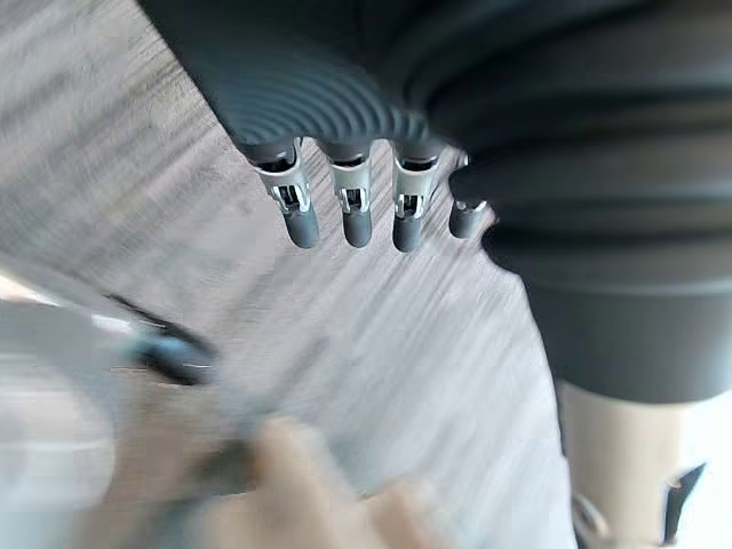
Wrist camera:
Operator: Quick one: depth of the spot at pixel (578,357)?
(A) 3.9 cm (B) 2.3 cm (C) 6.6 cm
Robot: C
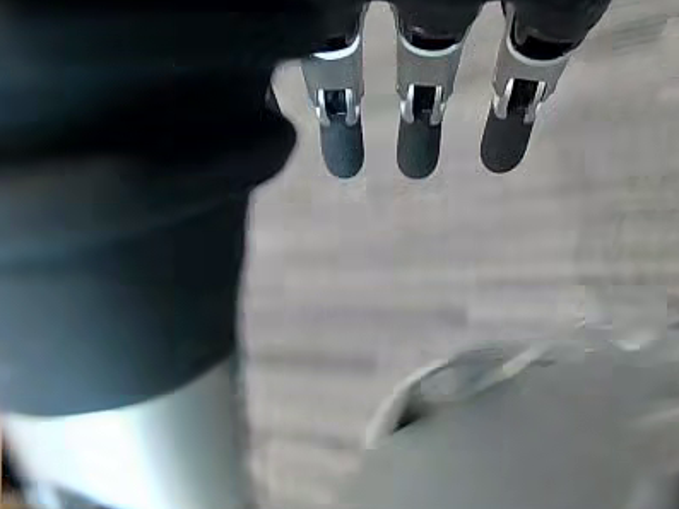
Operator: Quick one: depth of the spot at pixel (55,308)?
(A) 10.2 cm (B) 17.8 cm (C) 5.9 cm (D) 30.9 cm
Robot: C
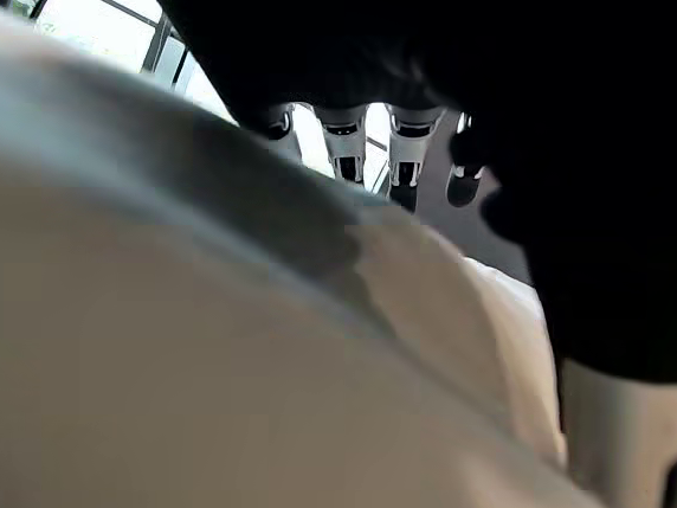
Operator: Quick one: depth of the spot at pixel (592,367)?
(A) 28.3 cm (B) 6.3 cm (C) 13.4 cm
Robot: B
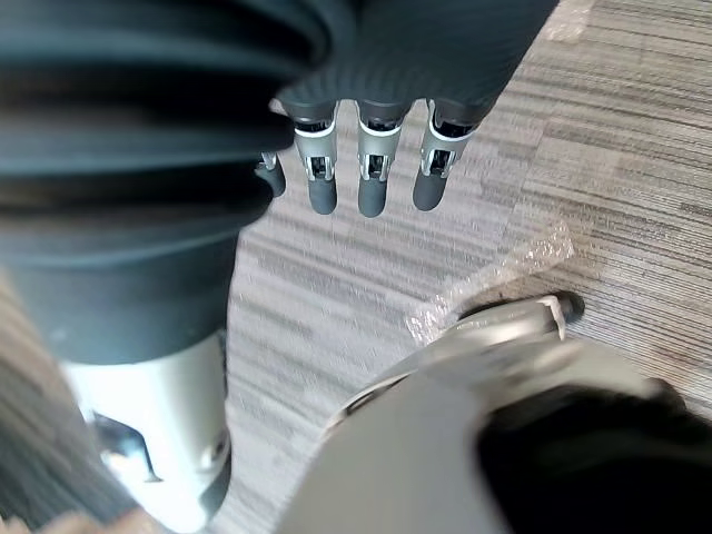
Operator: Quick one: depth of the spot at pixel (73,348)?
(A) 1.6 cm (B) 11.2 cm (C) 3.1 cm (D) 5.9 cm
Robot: D
